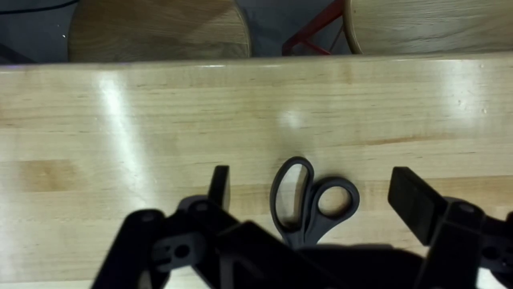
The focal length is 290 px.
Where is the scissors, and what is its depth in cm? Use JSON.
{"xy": [301, 235], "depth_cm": 23.8}
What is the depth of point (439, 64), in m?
0.227
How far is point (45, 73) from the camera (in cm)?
22.5
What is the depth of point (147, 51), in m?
0.555
